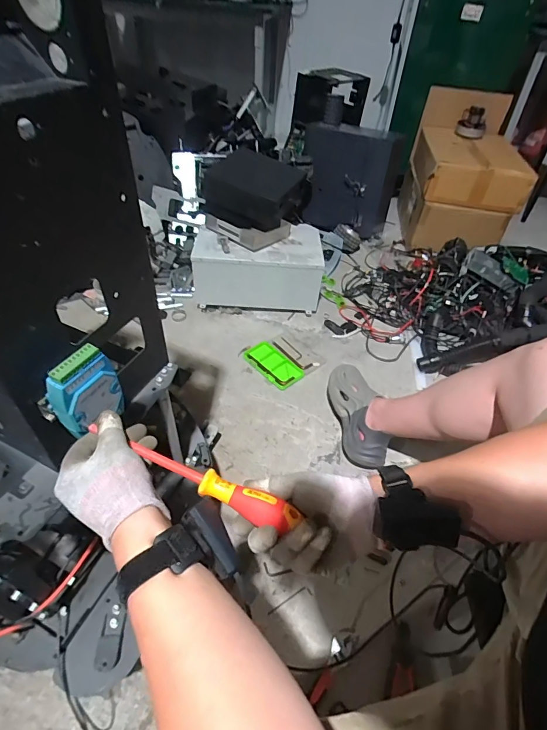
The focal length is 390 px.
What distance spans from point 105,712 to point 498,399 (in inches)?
32.95

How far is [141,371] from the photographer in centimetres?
58.9

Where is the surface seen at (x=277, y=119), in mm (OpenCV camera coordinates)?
(26, -1472, 2355)

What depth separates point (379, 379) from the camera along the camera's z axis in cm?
118.8

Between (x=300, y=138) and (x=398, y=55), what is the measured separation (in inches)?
23.49

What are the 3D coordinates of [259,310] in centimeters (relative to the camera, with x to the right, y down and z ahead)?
(-4.8, -19.3, 138.2)

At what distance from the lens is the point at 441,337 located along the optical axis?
4.314ft

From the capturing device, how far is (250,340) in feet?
4.236

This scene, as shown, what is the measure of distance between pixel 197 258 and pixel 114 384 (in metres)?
0.859

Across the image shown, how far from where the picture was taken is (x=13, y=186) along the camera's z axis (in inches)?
12.52

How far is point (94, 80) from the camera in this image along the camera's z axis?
35.0cm

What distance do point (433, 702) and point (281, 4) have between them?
257.2 cm

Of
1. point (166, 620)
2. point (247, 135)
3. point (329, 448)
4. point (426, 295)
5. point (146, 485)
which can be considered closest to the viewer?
point (166, 620)

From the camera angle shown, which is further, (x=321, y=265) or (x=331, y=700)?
(x=321, y=265)

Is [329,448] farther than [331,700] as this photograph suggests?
Yes

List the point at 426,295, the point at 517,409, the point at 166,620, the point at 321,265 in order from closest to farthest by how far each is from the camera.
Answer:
the point at 166,620, the point at 517,409, the point at 321,265, the point at 426,295

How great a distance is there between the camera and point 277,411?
1091 millimetres

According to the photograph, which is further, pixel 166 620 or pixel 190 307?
pixel 190 307

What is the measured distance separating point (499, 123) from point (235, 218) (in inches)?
52.92

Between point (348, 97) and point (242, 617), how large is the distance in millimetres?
2381

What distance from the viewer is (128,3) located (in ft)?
6.030

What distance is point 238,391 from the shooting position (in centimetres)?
115.2

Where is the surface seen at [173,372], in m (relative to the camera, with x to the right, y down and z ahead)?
(-0.157, 0.012, 0.619)
